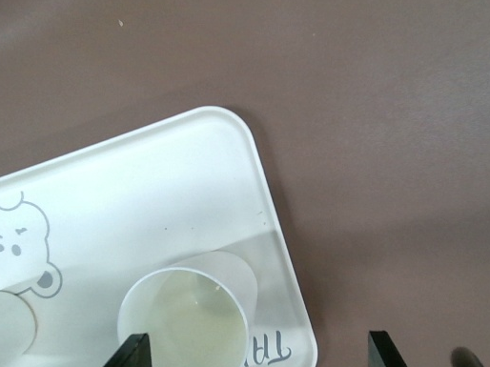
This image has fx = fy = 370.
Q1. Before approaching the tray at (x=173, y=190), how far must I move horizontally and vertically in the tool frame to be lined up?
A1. The in-plane displacement from the gripper axis to the tray at (x=173, y=190) amounts to 7.2 centimetres to the left and 5.6 centimetres up.

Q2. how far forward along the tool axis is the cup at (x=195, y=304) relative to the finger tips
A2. In the gripper's forward direction, the gap from the tips to the cup at (x=195, y=304) measures 12.3 centimetres.

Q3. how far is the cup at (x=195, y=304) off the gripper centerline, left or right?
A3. To line the gripper up with the cup at (x=195, y=304), it needs to move 5.7 centimetres to the left.

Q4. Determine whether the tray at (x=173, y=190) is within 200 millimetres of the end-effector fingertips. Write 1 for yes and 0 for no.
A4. 1

